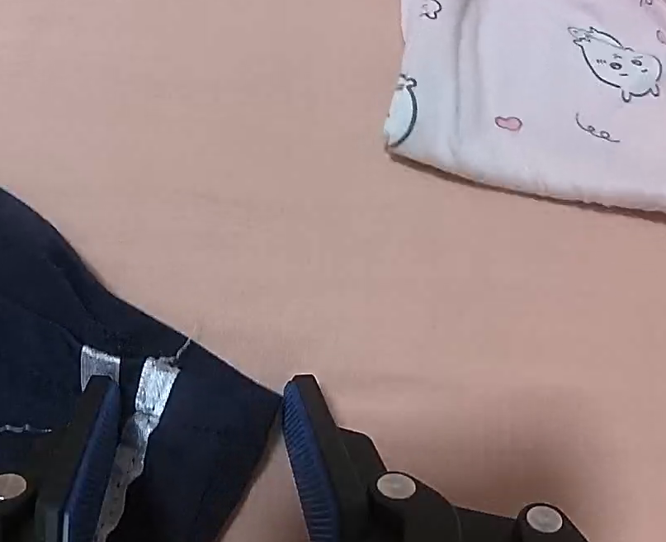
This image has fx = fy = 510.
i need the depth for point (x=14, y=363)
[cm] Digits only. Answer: 10.5
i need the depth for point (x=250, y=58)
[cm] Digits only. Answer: 15.4
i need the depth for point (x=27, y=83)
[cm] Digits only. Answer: 14.3
